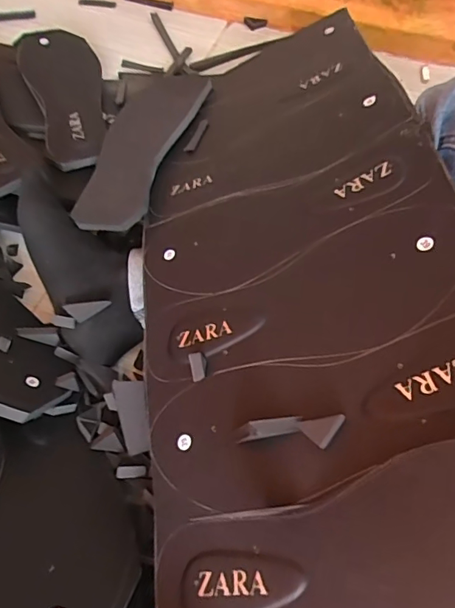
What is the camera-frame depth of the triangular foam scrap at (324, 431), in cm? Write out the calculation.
Opposite edges: (298, 424), (343, 424)
True size across the view ~ 2.8 cm
Apparent size = 343 - 298 = 45 px
Focal length ~ 480 px
Distance = focal length * true size / apparent size = 480 * 2.8 / 45 = 29.9 cm
